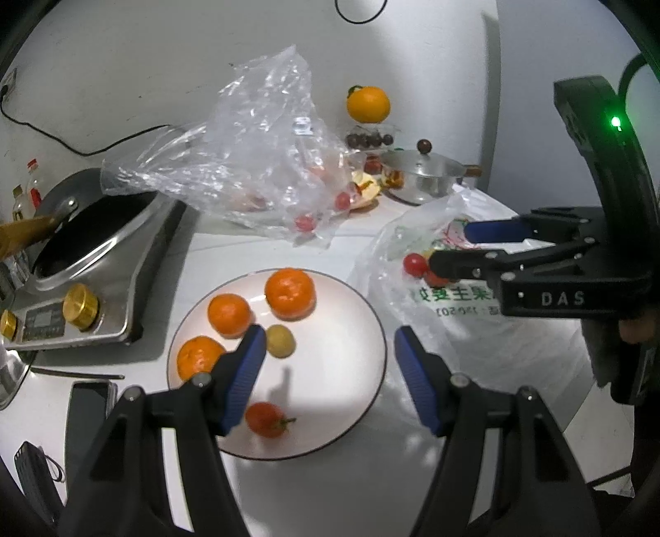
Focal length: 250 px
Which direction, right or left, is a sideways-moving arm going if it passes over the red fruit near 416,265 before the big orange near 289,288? left
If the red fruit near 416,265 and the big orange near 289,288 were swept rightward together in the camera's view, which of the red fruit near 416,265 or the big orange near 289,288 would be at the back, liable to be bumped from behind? the big orange
